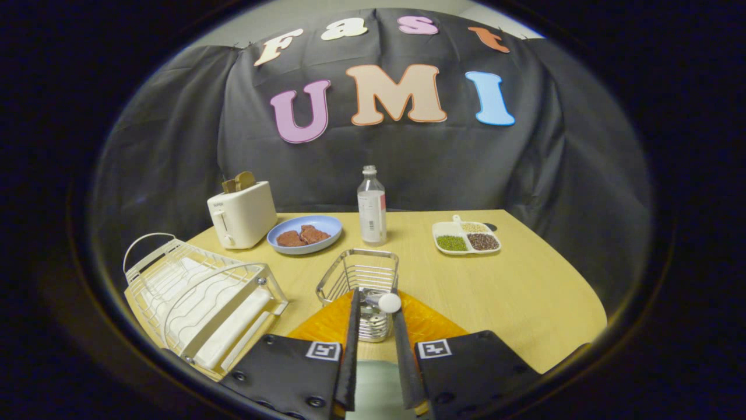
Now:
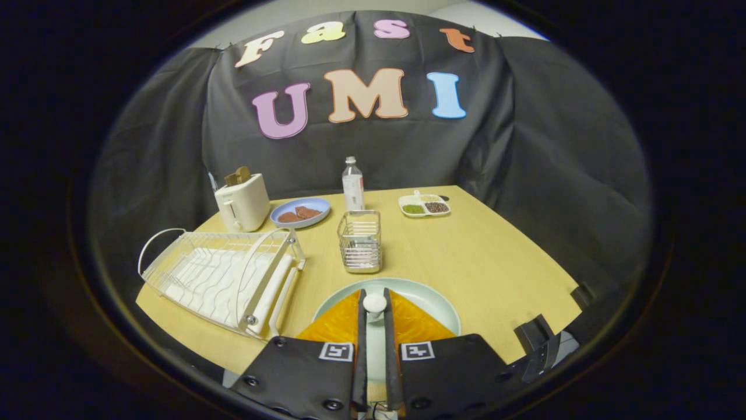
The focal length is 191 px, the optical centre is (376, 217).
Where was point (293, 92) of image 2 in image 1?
[312, 90]
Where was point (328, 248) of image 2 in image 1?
[322, 291]
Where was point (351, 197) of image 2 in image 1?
[367, 221]
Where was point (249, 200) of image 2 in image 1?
[244, 213]
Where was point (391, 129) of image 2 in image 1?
[428, 136]
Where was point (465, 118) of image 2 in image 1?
[515, 126]
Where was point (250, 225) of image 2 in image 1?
[243, 242]
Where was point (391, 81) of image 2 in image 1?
[425, 78]
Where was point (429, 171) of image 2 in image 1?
[473, 190]
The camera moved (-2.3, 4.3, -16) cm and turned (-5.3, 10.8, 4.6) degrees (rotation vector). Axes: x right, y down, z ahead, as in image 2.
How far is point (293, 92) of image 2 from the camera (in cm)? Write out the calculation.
Same point in image 1: (312, 90)
Lens distortion: too large to triangulate
Estimated depth ≈ 61.4 cm
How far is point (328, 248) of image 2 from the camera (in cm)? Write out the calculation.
Same point in image 1: (322, 291)
Lens distortion: too large to triangulate
Estimated depth ≈ 45.6 cm
